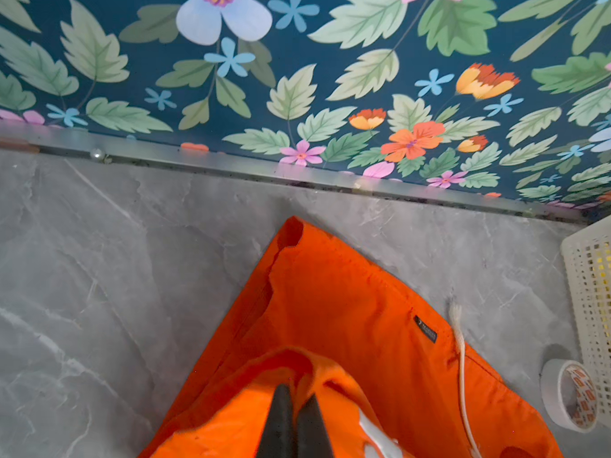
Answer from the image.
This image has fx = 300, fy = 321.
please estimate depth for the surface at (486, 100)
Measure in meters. 0.317
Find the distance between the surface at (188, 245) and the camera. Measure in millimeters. 318
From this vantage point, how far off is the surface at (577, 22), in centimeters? 23.8
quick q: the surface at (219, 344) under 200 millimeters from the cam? nope
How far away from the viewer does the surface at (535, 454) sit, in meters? 0.416
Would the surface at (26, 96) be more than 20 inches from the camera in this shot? nope
